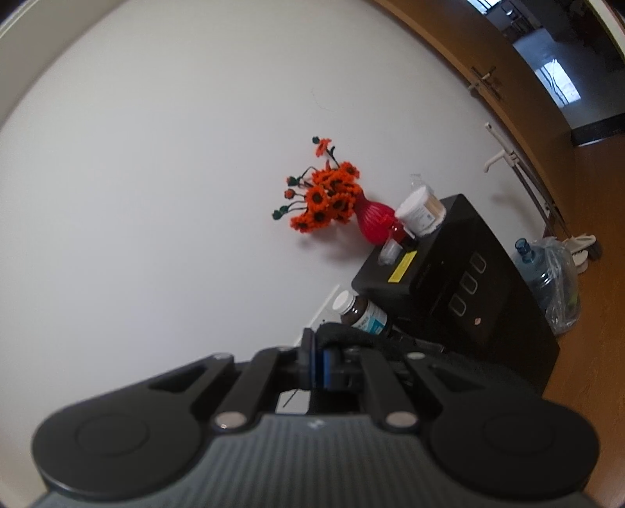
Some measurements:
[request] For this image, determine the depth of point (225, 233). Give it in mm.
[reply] 826
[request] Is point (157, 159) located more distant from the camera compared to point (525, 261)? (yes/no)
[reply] no
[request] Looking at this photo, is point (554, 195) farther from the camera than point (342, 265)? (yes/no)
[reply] yes
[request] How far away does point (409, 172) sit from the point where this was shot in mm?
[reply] 998
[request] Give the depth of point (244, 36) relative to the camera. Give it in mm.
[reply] 883
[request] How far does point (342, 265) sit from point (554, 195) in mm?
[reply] 1235
